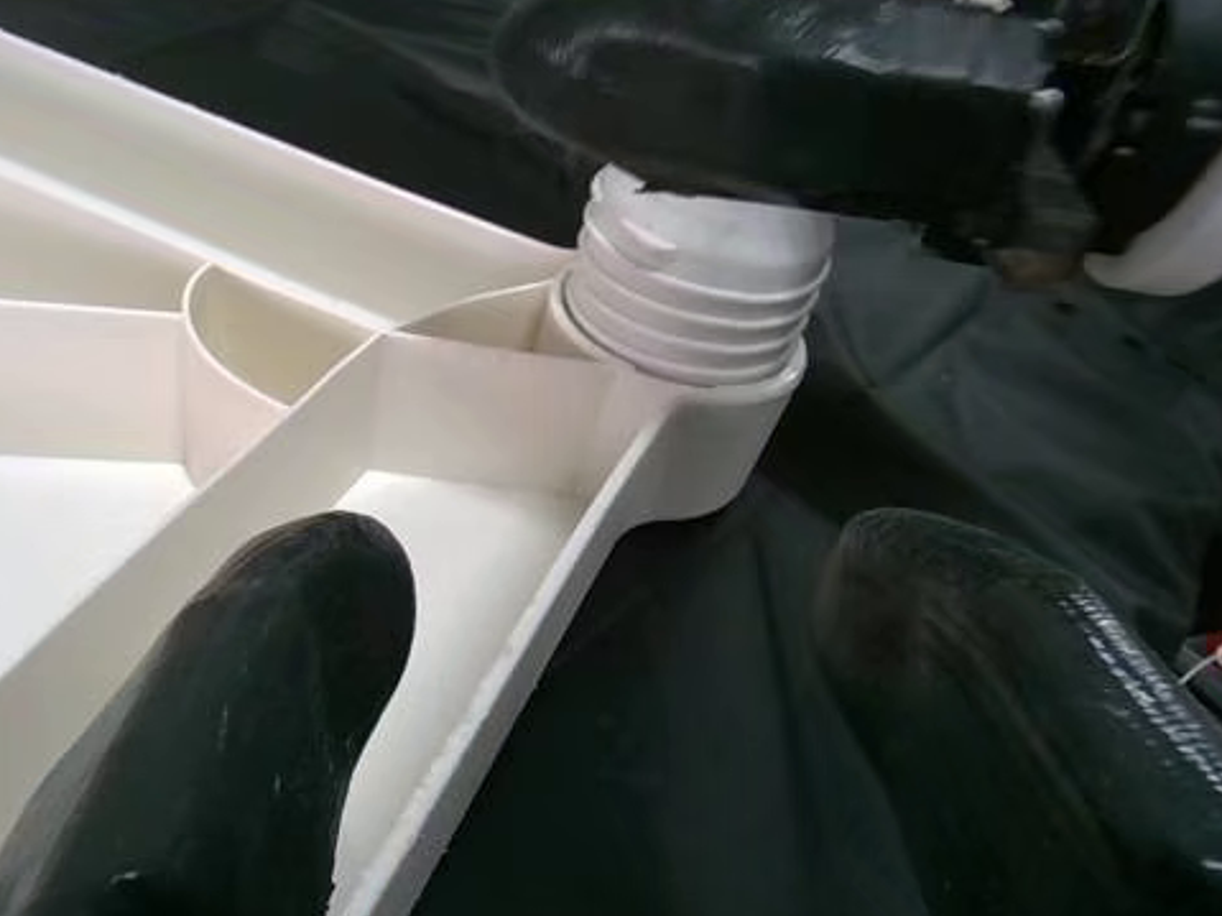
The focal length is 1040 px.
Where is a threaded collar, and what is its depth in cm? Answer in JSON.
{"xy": [700, 299], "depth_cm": 18.5}
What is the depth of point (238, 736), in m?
0.066
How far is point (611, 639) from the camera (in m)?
0.205
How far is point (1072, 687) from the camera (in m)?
0.066
